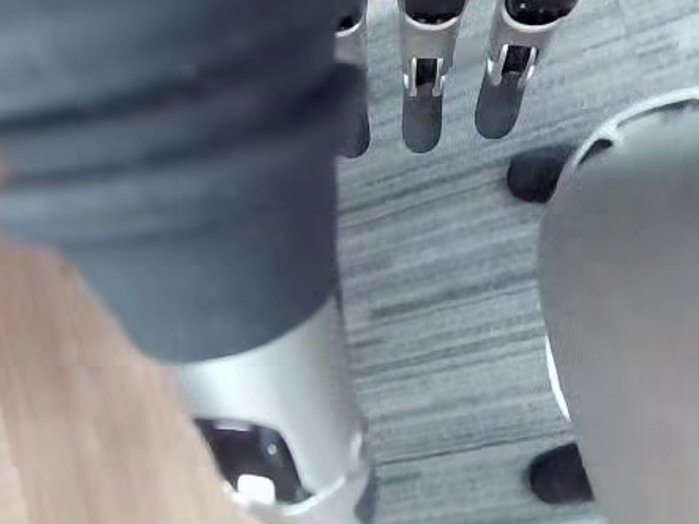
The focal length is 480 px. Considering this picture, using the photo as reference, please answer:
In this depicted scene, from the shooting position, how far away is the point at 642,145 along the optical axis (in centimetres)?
11.7

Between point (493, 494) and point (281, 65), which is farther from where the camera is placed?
point (493, 494)

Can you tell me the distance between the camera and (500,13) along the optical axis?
0.401 feet

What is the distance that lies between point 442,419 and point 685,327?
0.538m

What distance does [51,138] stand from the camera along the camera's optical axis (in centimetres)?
3.8

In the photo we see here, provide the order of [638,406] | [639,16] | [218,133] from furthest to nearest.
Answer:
[639,16]
[638,406]
[218,133]

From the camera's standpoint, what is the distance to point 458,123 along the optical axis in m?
0.592

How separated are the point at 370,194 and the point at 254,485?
0.584 m

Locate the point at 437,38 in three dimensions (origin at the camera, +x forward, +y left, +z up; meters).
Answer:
(0.135, -0.025, 0.063)

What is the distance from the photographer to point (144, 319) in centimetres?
4.6

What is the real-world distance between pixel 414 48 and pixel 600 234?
0.075 meters

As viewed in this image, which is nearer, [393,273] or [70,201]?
[70,201]

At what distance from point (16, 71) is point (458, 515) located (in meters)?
0.676

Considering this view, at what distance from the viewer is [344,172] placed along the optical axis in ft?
2.084

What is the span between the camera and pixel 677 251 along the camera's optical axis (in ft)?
0.342

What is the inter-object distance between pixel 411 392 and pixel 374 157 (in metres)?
0.307

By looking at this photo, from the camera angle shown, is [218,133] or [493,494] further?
[493,494]

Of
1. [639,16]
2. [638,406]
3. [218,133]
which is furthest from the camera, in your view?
[639,16]

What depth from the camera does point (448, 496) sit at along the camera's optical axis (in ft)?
1.986

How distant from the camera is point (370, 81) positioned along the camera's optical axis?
2.046 ft

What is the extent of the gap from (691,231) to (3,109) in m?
0.118

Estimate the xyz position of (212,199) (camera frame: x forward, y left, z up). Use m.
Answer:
(0.040, 0.011, 0.005)

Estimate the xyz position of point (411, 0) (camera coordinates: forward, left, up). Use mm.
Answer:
(117, -15, 64)
